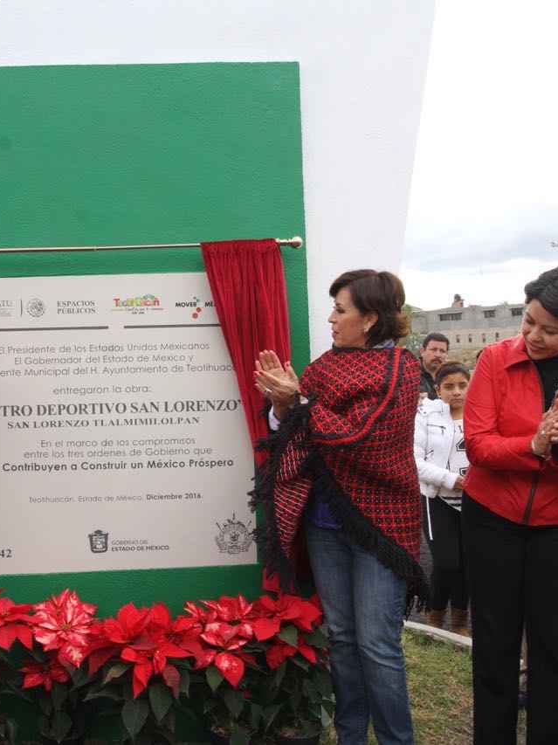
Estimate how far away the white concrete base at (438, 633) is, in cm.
445.7
